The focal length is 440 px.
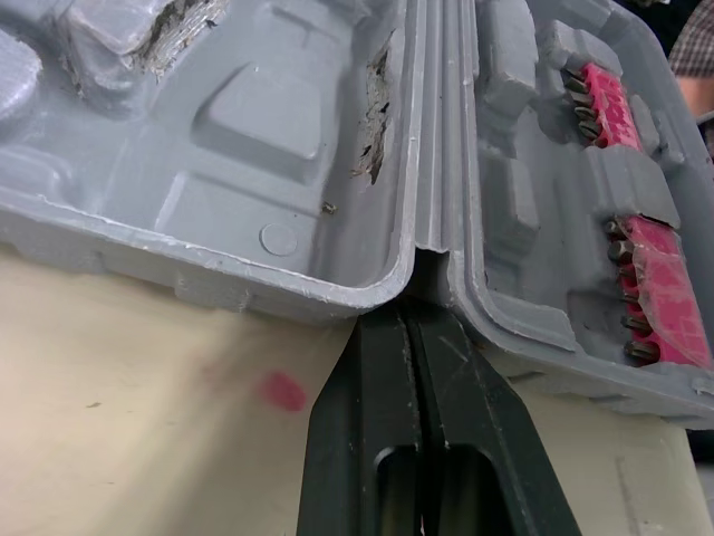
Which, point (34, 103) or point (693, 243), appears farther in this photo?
point (693, 243)

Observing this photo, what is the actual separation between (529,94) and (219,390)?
0.122m

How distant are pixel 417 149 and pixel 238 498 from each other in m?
0.075

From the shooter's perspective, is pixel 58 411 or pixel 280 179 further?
pixel 280 179

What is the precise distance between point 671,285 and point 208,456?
0.119 m

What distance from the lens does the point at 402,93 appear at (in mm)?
102

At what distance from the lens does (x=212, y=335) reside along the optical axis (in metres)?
0.089

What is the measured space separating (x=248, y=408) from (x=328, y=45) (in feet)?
0.343

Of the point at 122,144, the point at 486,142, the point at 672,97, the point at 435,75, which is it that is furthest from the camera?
the point at 672,97

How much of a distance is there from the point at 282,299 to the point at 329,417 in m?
0.022

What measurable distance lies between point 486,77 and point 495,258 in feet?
0.203

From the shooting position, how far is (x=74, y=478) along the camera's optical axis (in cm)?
7.0

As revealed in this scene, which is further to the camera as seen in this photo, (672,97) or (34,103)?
(672,97)

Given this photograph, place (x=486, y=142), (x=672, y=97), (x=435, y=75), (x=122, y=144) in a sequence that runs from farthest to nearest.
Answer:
1. (x=672, y=97)
2. (x=486, y=142)
3. (x=435, y=75)
4. (x=122, y=144)

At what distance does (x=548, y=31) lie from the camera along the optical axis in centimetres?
17.3

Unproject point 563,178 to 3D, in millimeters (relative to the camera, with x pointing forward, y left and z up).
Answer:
(143, -66, 30)

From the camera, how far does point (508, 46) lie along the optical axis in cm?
14.0

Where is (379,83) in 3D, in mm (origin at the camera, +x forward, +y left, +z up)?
(114, -5, 49)

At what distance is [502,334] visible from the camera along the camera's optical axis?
82 mm

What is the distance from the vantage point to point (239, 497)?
0.077 m

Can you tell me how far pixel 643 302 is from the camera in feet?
0.361

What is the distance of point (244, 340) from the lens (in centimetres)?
9.1

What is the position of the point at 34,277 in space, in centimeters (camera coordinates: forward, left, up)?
(8.0, 6.1, -0.1)
